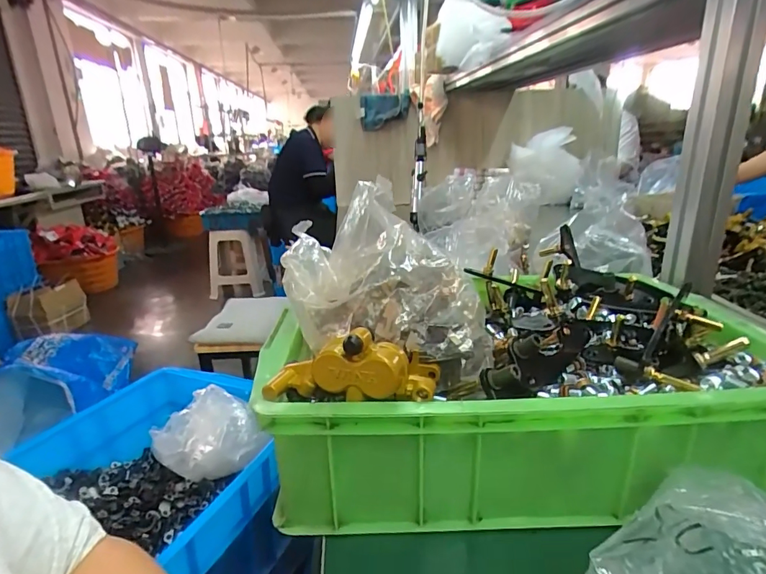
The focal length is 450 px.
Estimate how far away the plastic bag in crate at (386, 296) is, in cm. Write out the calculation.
Endpoints: (301, 223), (439, 390)
Physical span ≈ 19.2 cm
Span in pixels = sqrt((439 - 301)^2 + (390 - 223)^2) = 217 px
Depth = focal length * physical span / span in pixels = 450 * 19.2 / 217 = 39.8 cm
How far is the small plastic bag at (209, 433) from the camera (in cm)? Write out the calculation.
Endpoints: (171, 470), (247, 403)
Physical span ≈ 18.0 cm
Span in pixels = sqrt((247 - 171)^2 + (470 - 403)^2) = 101 px
Depth = focal length * physical span / span in pixels = 450 * 18.0 / 101 = 80.2 cm
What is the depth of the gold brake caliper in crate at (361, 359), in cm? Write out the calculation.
Endpoints: (262, 388), (436, 388)
Physical span ≈ 12.3 cm
Span in pixels = 436 - 262 = 174 px
Depth = focal length * physical span / span in pixels = 450 * 12.3 / 174 = 31.8 cm
